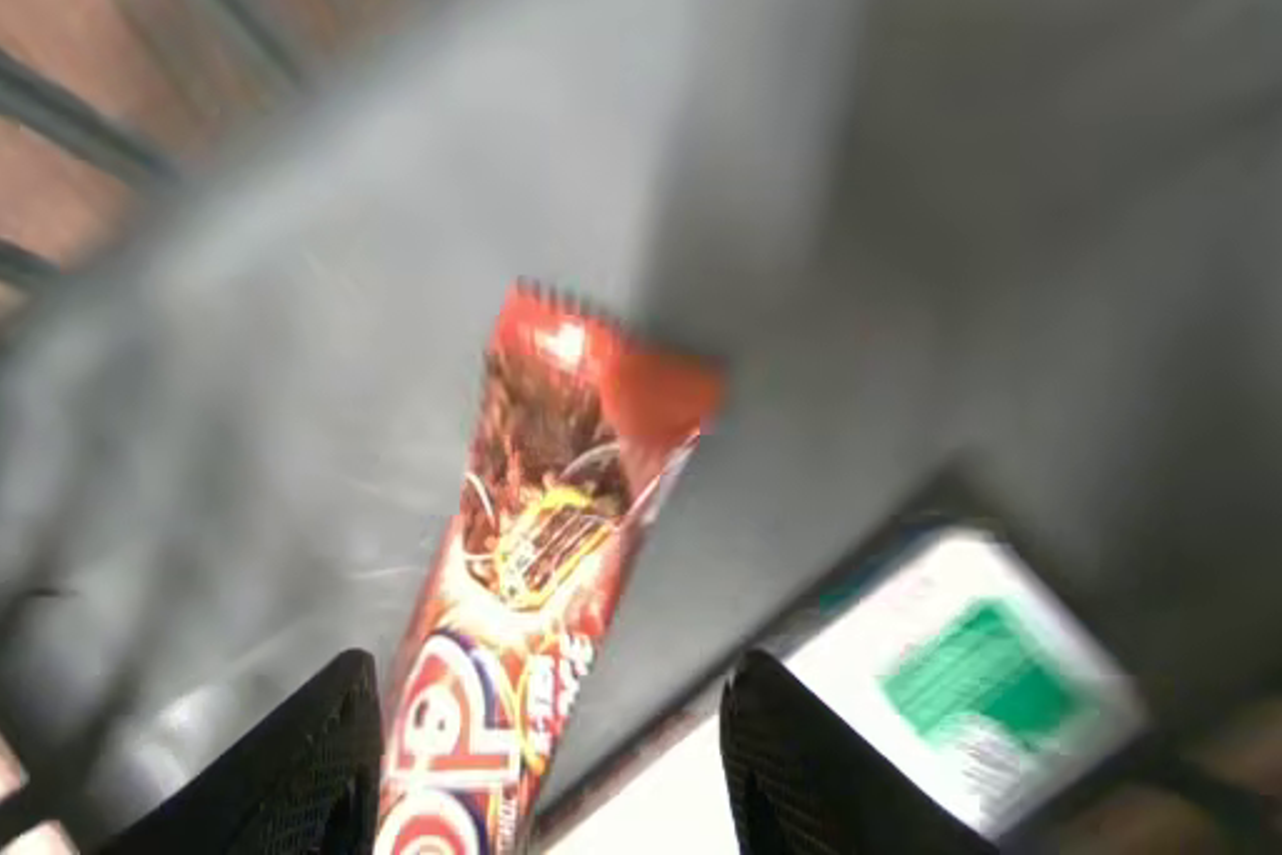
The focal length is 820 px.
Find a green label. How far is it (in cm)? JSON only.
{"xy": [975, 676], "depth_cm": 17.2}
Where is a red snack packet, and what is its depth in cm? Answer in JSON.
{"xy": [598, 406], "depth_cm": 18.1}
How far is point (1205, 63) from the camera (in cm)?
18.3
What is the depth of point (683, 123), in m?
0.190
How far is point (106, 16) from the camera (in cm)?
13.3
